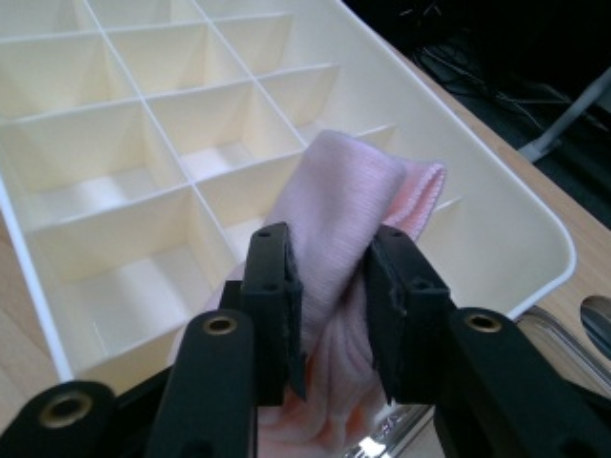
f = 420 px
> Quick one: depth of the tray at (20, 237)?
approx. 12 cm
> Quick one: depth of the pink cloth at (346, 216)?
approx. 9 cm
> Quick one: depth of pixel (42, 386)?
approx. 17 cm
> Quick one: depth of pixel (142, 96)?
approx. 20 cm
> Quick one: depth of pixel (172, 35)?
approx. 25 cm
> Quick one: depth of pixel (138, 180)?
approx. 23 cm
